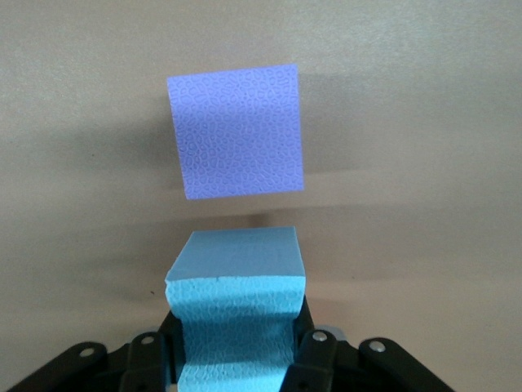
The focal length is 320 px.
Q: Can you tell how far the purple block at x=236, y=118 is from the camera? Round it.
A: approx. 15 cm
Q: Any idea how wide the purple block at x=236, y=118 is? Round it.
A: approx. 6 cm
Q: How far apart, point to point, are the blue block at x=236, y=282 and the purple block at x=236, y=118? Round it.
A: approx. 7 cm
